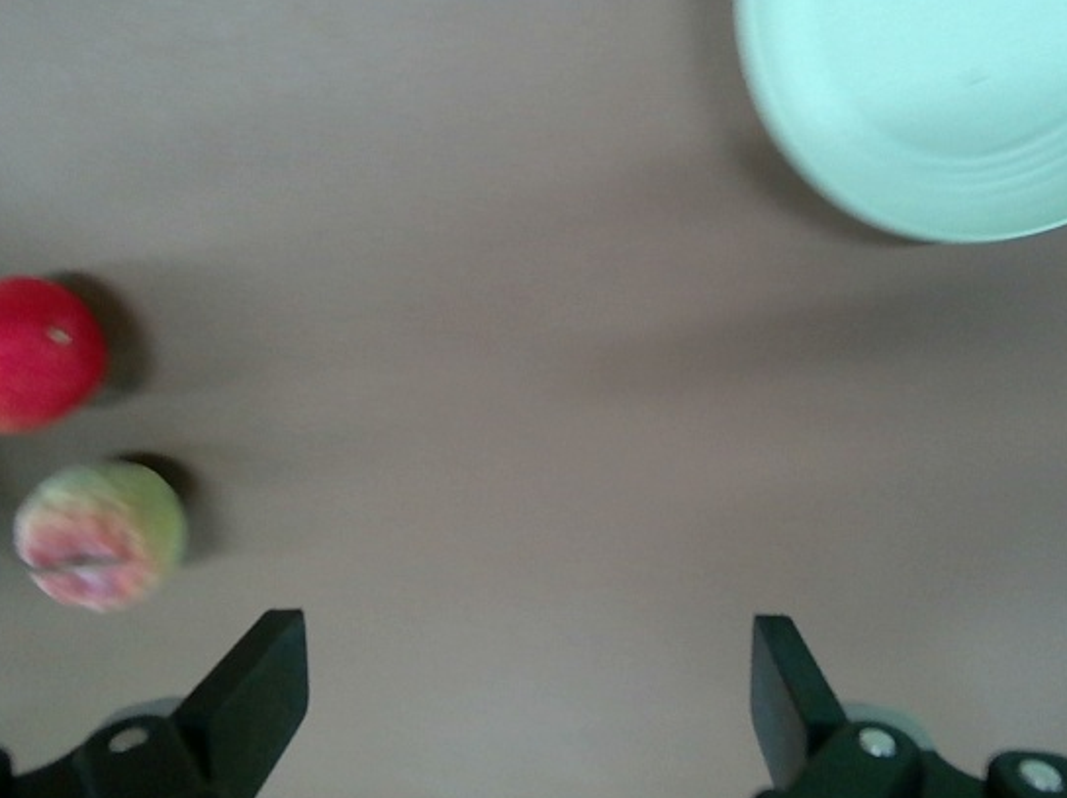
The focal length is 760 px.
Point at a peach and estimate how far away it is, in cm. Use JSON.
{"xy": [100, 534], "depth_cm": 38.7}
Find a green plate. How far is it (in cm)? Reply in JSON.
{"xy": [974, 61], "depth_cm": 34.0}
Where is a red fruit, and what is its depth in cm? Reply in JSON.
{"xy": [24, 354], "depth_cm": 35.0}
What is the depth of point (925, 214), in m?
0.358
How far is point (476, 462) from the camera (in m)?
0.432
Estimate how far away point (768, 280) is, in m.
0.386
